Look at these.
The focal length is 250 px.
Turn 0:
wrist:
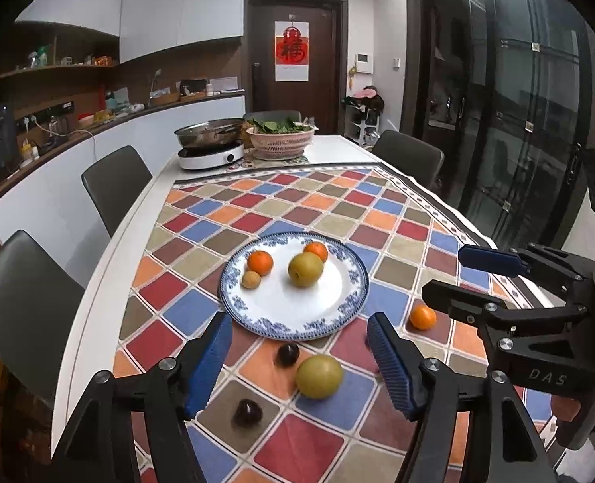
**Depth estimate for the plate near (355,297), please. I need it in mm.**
It's roughly 322 mm from the lens.

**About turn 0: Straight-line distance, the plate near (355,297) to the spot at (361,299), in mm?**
I'd say 10 mm.

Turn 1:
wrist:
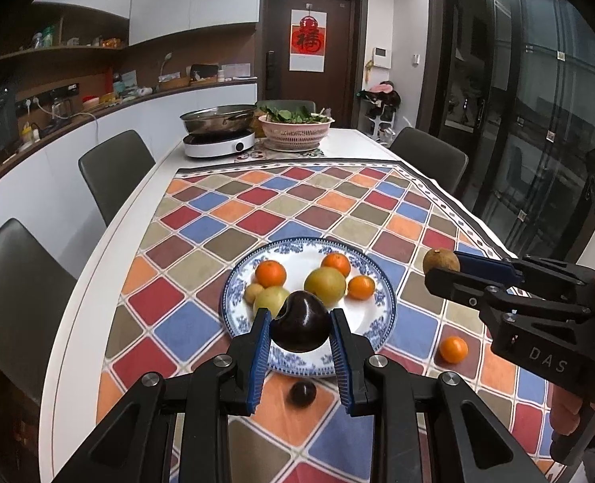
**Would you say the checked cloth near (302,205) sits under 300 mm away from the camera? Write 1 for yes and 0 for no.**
0

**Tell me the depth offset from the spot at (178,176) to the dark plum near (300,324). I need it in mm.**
-516 mm.

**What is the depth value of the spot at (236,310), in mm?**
Its depth is about 275 mm.

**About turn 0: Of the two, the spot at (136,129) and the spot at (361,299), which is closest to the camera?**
I'd say the spot at (361,299).

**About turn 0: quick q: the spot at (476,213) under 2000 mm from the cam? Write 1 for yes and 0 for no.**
1

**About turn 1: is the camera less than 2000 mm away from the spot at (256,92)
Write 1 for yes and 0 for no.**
1

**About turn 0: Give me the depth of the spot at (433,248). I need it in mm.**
432 mm.

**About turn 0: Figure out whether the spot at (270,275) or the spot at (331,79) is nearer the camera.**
That's the spot at (270,275).

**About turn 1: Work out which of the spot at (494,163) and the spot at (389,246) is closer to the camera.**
It's the spot at (389,246).

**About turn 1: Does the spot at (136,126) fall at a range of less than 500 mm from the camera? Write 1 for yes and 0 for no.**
0

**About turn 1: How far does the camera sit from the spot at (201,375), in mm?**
Maybe 67 mm.

